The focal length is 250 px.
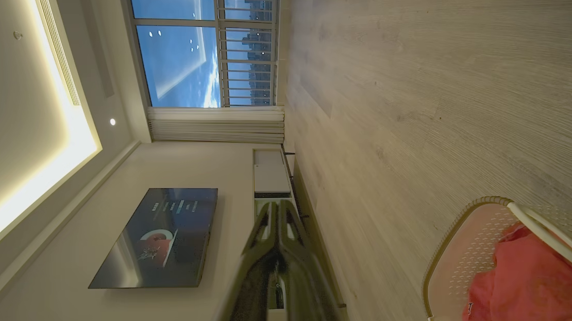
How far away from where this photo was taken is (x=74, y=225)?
2353mm

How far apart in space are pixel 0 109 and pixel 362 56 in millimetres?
3246

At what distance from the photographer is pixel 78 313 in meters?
1.588

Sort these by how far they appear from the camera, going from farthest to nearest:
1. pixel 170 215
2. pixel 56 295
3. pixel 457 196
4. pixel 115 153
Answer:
1. pixel 115 153
2. pixel 170 215
3. pixel 56 295
4. pixel 457 196

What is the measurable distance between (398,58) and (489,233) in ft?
2.178

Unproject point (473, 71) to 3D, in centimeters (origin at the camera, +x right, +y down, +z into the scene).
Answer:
(42.7, -20.2, 59.6)

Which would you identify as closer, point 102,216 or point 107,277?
point 107,277

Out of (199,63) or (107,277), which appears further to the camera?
(199,63)

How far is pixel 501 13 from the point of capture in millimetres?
524

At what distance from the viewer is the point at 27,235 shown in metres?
2.183

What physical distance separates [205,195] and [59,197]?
5.203 ft

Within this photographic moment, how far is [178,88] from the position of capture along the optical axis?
13.801 ft

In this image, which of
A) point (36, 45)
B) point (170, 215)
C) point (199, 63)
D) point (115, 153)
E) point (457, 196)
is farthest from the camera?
point (199, 63)

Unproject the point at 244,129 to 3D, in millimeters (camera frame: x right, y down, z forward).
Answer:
(-676, -495, 4105)

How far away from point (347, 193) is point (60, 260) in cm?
235.2

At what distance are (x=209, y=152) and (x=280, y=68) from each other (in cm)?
165.6

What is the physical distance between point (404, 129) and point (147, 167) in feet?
11.127

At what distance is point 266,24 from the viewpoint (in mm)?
3875

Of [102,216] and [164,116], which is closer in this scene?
[102,216]

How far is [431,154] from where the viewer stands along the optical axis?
0.745 m

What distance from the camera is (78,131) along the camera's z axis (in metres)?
3.102

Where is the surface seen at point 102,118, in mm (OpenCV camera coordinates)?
(-2519, -578, 3409)

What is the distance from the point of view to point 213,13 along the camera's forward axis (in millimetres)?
3827
